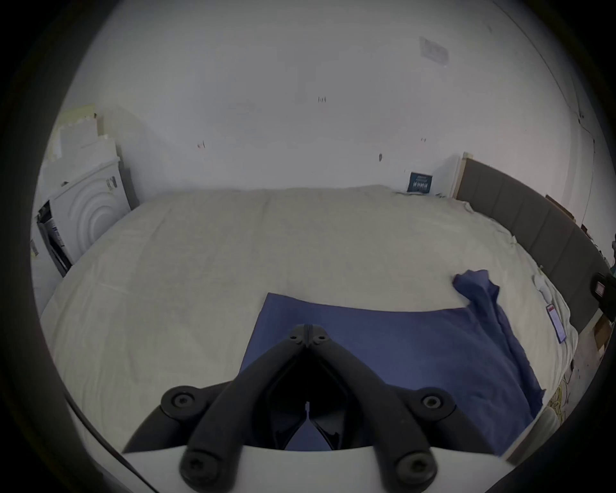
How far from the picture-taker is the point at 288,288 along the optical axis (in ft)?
1.151

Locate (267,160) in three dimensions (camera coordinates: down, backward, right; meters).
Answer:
(-0.451, -0.863, -0.212)

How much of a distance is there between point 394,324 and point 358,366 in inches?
10.35

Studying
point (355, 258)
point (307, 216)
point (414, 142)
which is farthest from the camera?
point (414, 142)

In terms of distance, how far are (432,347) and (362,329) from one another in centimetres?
13.7

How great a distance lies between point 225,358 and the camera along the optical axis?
22.9 cm

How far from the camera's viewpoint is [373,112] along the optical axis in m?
0.732

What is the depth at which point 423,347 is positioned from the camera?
0.786 feet

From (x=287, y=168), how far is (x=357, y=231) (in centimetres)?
57.4

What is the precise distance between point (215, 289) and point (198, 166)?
85.2 cm

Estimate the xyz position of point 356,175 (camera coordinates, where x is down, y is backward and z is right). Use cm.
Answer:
(-39.4, -93.4, 26.5)

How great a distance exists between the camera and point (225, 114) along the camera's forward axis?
2.289ft

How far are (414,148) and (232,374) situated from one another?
122.5 centimetres

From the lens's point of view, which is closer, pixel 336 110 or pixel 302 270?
pixel 302 270

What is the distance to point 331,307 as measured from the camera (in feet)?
1.023

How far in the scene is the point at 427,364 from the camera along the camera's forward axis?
0.215 meters

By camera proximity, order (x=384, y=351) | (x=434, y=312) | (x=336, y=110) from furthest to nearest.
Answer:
1. (x=336, y=110)
2. (x=434, y=312)
3. (x=384, y=351)

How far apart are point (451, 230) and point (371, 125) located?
25.61 inches

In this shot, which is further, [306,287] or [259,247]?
[259,247]

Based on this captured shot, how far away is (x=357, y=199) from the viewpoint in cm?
75.0

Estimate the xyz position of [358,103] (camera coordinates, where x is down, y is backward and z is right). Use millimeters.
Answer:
(-720, -705, 249)

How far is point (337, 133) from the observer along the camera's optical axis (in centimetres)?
80.2

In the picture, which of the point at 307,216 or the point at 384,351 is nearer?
the point at 384,351
